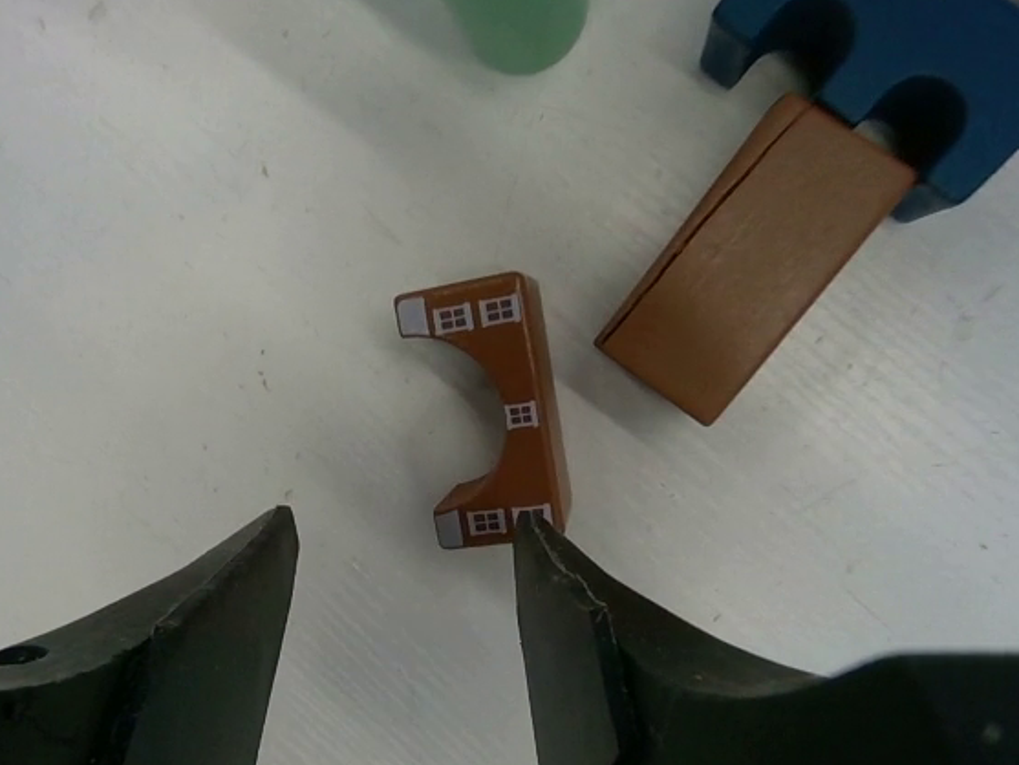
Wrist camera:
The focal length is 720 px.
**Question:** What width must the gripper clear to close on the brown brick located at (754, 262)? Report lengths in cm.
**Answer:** 2.9 cm.

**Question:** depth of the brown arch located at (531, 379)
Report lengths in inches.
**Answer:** 6.1 in.

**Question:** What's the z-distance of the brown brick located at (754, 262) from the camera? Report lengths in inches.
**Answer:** 5.5 in.

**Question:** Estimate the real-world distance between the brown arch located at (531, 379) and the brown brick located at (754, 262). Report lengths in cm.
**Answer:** 5.0 cm.

